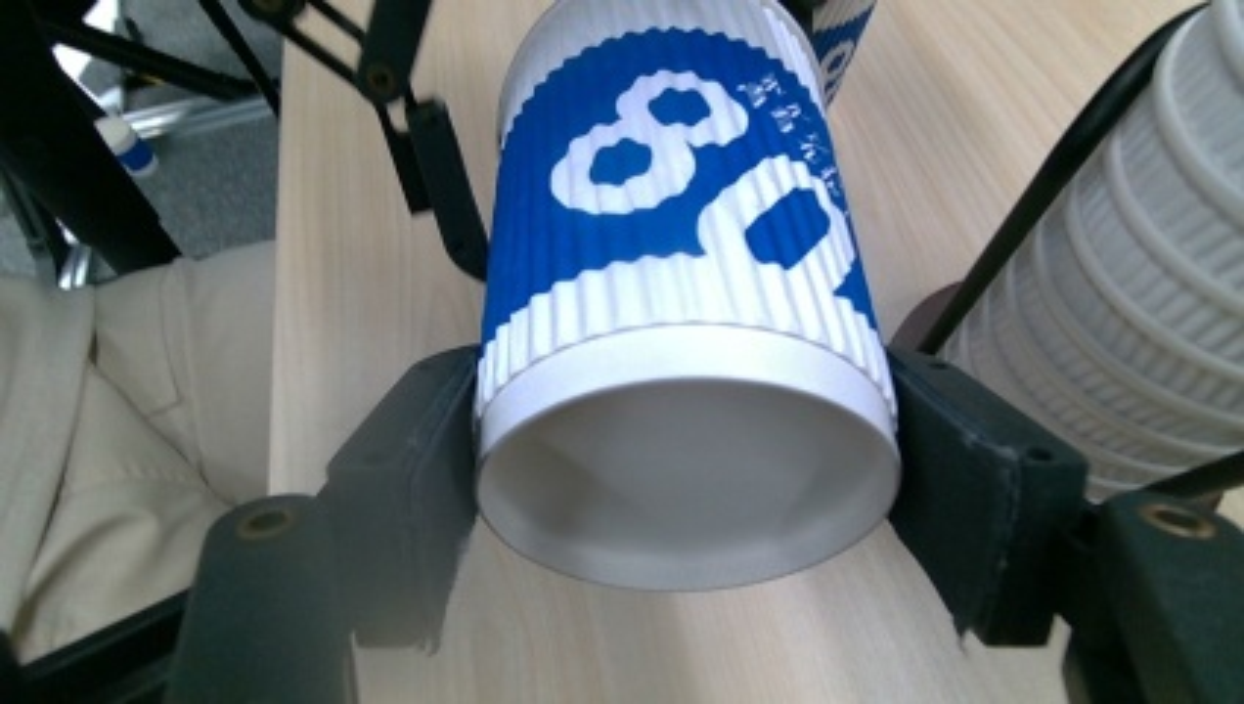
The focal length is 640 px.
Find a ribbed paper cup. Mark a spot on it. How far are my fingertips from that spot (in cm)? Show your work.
Where the fingertips would meet: pixel (670, 399), depth ≈ 11.2 cm
Ribbed paper cup: pixel (688, 456), depth ≈ 8.3 cm
Forward = object depth - fingertip depth = 8.3 - 11.2 = -2.9 cm
Right of the fingertips ≈ 0.0 cm
Down from the fingertips ≈ 0.5 cm
Total distance = √(forward² + right² + down²) = √((-2.9)² + 0.0² + 0.5²) = 2.9 cm
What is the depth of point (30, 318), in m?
0.325
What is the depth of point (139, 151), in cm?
120.7
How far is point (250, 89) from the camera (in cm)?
128.7
